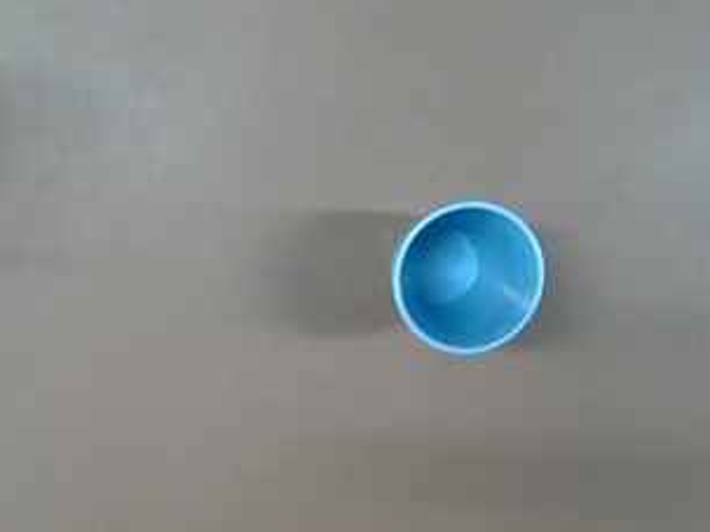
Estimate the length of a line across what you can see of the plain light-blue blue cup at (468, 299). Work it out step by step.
Physical span: about 9.1 cm
Edge pixels: (468, 202), (468, 352)
Apparent span = 352 - 202 = 150 px
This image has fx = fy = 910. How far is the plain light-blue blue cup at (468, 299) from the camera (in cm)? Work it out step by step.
Depth = focal length * physical span / apparent span = 910 * 9.1 / 150 = 55.2 cm
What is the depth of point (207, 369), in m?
0.59
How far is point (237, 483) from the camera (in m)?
0.61
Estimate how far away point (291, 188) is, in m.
0.57
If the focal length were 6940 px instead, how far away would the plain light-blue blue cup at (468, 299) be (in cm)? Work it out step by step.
Depth = focal length * physical span / apparent span = 6940 * 9.1 / 150 = 421.0 cm
